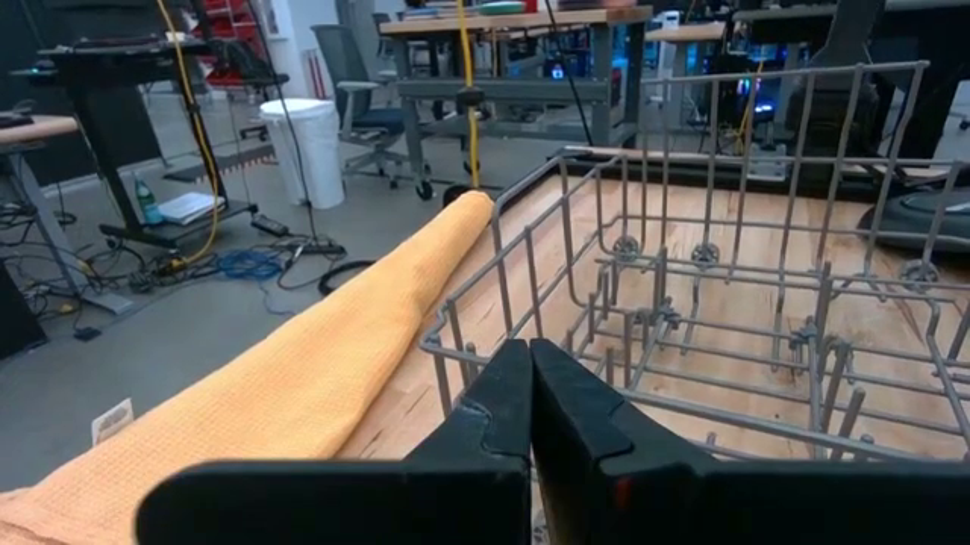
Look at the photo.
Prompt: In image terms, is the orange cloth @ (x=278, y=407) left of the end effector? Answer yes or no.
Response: yes

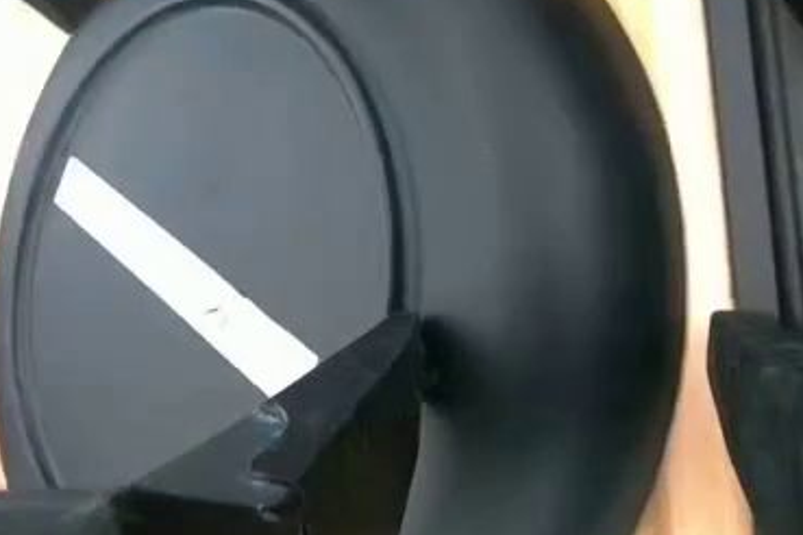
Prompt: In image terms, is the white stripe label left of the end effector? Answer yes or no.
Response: yes

